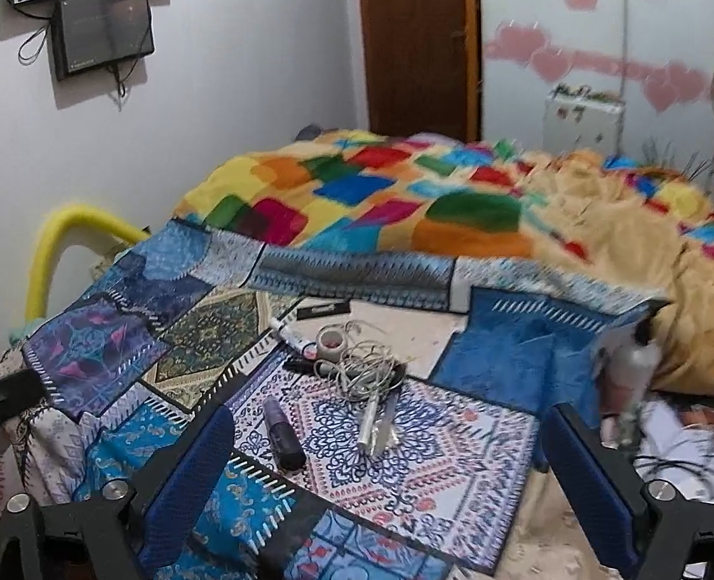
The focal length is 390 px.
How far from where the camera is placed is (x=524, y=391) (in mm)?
386

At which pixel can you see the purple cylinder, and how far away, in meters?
[283,432], 0.352 meters

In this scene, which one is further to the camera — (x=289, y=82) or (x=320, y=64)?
(x=320, y=64)

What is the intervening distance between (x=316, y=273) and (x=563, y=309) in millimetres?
400

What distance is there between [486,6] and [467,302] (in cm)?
191.4

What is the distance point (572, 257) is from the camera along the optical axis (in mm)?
524

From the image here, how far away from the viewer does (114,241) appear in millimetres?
1268

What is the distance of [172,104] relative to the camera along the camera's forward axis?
1378 mm

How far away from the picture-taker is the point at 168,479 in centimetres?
8.4

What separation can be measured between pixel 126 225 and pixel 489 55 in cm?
190.9

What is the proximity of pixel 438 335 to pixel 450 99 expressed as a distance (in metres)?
2.58

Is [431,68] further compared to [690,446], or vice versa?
[431,68]

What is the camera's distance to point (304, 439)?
370mm

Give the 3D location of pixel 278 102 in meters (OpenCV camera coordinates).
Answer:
(-0.457, -1.062, 2.019)

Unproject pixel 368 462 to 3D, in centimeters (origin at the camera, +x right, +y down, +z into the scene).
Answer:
(0.9, 16.0, 34.2)

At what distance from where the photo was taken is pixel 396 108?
275.3 cm

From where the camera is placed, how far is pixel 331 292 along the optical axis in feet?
2.14

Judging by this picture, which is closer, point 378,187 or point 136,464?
point 136,464
